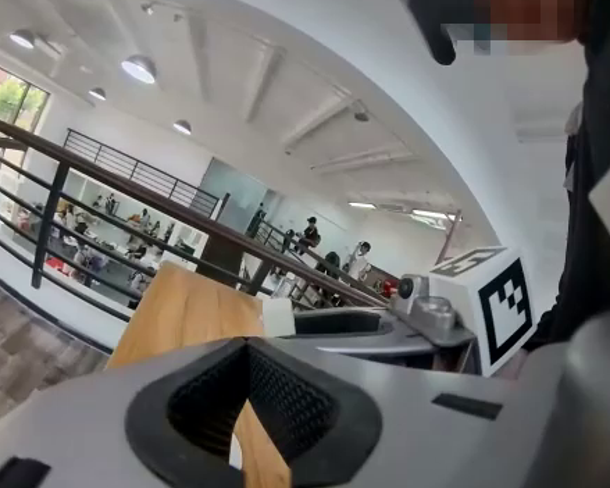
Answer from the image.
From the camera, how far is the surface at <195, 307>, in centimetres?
Around 61.0cm.

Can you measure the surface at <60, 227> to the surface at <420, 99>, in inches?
Around 93.7in.

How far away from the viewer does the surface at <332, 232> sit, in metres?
Around 7.237m.

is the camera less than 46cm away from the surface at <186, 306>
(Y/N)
N.

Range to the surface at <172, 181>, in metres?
Around 5.454m.

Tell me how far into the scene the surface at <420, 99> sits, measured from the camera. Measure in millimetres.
Around 1232mm.

